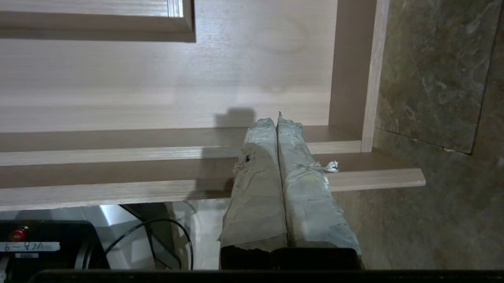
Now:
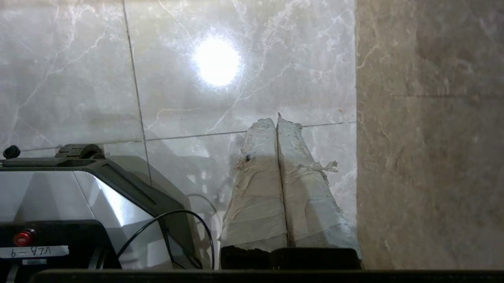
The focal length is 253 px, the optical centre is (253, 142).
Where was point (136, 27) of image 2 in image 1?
hidden
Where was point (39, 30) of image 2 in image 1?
hidden
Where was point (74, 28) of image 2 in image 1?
hidden
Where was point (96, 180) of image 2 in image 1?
hidden
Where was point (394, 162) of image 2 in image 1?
hidden
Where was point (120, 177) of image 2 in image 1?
hidden
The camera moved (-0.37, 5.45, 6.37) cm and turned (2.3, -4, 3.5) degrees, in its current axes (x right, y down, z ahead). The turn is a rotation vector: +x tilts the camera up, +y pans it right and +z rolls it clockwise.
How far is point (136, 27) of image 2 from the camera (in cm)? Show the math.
Same point in image 1: hidden, so can't triangulate
Estimated depth ~ 59.6 cm
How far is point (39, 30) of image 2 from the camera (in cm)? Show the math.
Same point in image 1: hidden, so can't triangulate
Estimated depth ~ 57.8 cm
